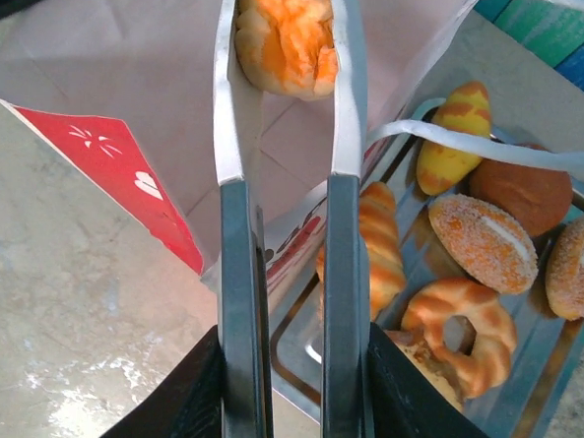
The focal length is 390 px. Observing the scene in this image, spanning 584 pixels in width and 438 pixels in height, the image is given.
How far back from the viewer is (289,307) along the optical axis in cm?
36.0

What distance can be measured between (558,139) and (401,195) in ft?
0.669

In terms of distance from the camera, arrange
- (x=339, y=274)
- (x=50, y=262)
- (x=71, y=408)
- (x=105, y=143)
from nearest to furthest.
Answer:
(x=339, y=274) → (x=105, y=143) → (x=71, y=408) → (x=50, y=262)

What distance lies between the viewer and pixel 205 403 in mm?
76

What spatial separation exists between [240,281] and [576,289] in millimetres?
381

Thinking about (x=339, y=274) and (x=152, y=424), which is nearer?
(x=152, y=424)

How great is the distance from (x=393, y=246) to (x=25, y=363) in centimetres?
33.7

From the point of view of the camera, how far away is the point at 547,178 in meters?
0.362

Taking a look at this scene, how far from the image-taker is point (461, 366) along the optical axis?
0.338 m

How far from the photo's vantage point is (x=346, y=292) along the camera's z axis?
0.292 feet

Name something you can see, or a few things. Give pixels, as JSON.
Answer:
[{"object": "cord", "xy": [486, 145]}, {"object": "croissant", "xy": [287, 38]}]

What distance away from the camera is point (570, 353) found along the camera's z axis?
0.370 metres

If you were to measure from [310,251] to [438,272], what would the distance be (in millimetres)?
130

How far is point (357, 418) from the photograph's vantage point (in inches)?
3.13

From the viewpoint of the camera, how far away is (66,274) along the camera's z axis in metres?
0.353

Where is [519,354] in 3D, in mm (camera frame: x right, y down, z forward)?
(218, 130, 370)

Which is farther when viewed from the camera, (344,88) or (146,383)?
(146,383)

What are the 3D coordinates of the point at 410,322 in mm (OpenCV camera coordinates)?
(106, 93, 350)
